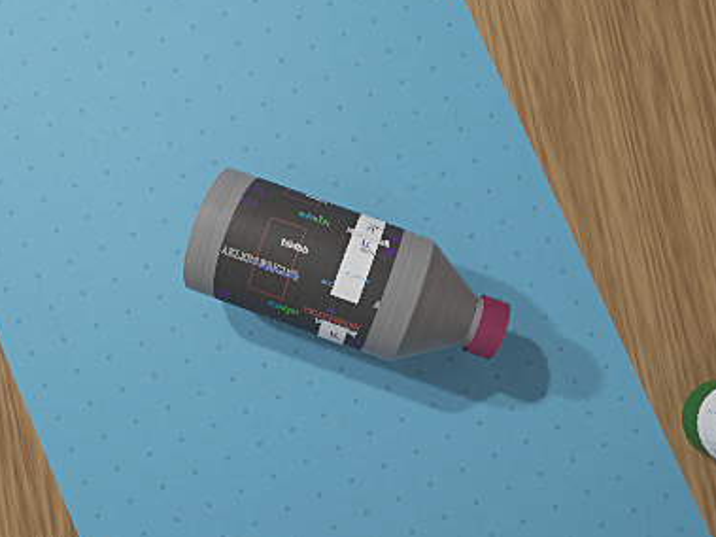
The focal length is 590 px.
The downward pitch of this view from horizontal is 86 deg.
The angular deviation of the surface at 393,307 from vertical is 77 deg.
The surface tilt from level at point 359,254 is 19 deg.
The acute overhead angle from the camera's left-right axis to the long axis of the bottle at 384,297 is 20 deg.
